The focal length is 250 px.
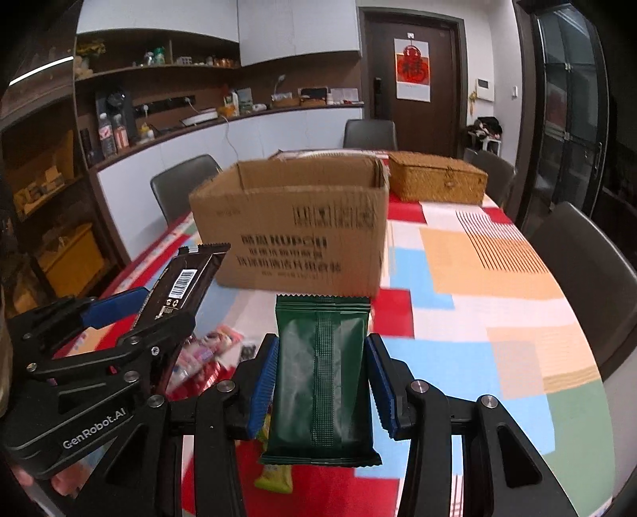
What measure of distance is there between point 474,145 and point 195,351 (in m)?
2.412

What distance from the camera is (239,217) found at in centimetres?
26.2

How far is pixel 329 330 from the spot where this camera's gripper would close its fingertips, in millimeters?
15

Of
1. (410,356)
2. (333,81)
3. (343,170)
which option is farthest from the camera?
(333,81)

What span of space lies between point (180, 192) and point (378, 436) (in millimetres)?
1019

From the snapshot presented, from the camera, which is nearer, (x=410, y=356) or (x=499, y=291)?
(x=410, y=356)

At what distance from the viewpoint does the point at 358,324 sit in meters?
0.119

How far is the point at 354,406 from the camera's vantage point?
9.7 centimetres

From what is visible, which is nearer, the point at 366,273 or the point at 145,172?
the point at 366,273

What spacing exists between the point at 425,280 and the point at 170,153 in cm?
131.6

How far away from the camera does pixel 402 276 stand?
0.348m

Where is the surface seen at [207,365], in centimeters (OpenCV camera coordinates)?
(-12.2, 9.7, 22.6)

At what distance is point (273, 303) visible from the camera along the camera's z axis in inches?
12.69

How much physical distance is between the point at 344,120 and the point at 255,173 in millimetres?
1749

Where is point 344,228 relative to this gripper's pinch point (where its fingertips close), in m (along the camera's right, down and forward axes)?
(0.021, -0.083, 0.121)

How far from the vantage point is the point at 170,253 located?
1.459ft

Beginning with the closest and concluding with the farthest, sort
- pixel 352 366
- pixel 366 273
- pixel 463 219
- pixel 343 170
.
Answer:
1. pixel 352 366
2. pixel 366 273
3. pixel 343 170
4. pixel 463 219

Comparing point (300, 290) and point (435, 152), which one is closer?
point (300, 290)

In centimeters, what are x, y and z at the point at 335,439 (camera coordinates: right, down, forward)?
(0.6, 7.1, 8.8)

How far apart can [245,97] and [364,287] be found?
2536 mm

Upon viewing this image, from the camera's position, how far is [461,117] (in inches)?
65.41

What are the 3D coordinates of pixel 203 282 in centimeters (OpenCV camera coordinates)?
(-7.9, 0.6, 15.0)

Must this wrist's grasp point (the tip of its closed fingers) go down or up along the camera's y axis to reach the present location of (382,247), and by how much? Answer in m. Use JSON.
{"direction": "up", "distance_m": 0.065}

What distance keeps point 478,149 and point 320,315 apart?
2345mm

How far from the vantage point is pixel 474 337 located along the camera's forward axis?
0.251 metres

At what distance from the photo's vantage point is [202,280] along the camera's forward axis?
150mm

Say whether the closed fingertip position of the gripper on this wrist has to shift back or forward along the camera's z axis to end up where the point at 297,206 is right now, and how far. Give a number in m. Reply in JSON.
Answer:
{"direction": "forward", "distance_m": 0.112}
